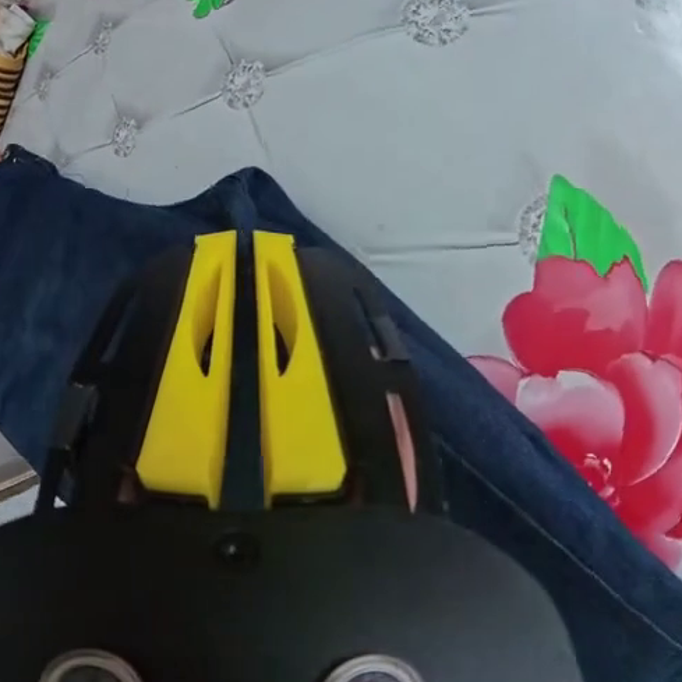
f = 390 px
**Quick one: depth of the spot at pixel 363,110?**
Around 0.155 m.

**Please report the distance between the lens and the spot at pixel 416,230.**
0.159 m from the camera.

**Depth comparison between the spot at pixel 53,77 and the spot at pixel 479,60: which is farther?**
The spot at pixel 53,77 is further.

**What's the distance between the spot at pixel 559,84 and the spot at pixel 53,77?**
About 0.393 m.

